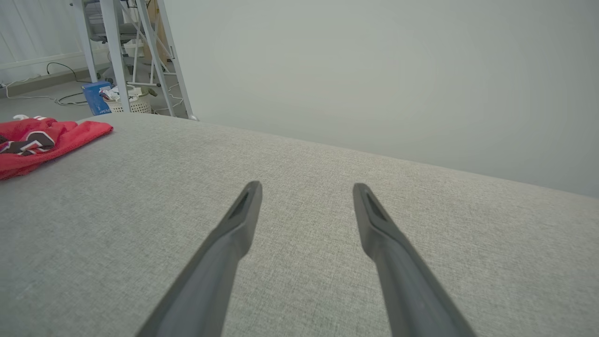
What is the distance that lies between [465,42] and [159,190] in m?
0.513

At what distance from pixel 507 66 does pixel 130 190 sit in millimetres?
583

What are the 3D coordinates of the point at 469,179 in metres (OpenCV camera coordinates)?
(0.223, 0.015, 0.294)

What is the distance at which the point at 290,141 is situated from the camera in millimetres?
369

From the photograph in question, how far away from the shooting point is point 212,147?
33.5cm

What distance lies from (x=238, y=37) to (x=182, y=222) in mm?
509

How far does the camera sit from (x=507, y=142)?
1.401 feet

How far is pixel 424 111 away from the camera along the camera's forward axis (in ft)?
1.521

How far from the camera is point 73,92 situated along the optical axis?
1940mm

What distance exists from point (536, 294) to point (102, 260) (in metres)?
0.328

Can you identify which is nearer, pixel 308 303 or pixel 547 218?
pixel 308 303

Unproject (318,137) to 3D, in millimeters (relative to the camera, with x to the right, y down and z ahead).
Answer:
(55, -79, 604)

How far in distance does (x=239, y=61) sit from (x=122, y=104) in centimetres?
84.9

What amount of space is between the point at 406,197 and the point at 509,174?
0.376m

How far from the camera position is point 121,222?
0.209m

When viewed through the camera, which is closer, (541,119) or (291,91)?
(541,119)

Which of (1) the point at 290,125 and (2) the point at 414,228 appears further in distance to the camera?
(1) the point at 290,125

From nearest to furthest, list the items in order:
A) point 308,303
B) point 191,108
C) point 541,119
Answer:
1. point 308,303
2. point 541,119
3. point 191,108

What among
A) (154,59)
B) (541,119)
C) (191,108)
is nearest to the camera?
(541,119)

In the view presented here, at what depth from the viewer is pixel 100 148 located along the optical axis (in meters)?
0.334

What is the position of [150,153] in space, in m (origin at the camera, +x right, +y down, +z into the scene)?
(-0.205, -0.019, 0.316)

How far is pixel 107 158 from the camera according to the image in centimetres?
30.4

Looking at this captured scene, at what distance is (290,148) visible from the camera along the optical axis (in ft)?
1.127
